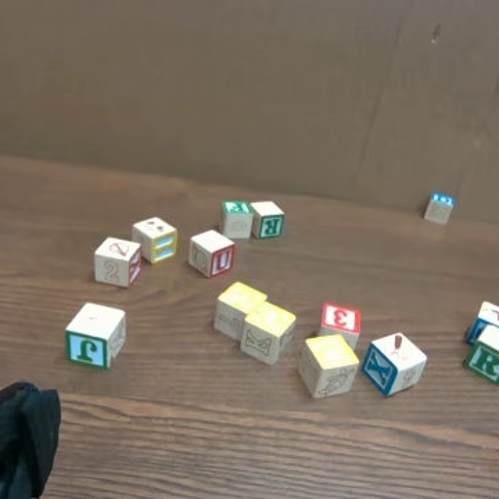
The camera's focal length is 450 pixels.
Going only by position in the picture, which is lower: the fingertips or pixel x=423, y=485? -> Pixel x=423, y=485.
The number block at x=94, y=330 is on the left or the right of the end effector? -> Left.
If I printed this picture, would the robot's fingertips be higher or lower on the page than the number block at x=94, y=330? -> Lower.
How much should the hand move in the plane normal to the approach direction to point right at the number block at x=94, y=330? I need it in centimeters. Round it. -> 11 cm left / 11 cm down.
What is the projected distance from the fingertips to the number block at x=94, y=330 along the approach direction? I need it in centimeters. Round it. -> 17 cm.
